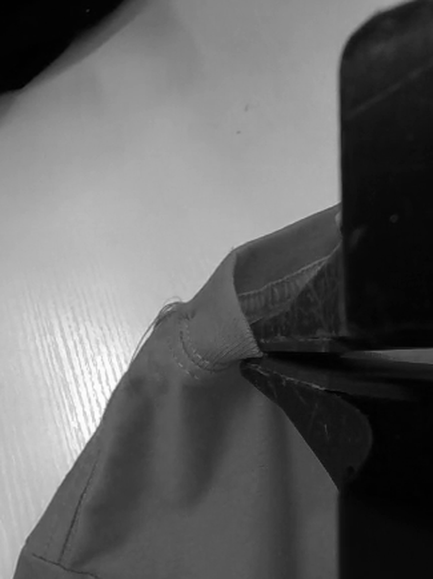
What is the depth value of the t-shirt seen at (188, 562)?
179 mm

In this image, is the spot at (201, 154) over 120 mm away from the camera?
yes

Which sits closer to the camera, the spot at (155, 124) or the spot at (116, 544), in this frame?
the spot at (116, 544)

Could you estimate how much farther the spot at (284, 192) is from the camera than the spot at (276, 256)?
86 mm

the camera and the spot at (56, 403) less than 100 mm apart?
no

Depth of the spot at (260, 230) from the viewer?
248 mm

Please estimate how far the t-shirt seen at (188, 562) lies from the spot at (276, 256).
112 mm

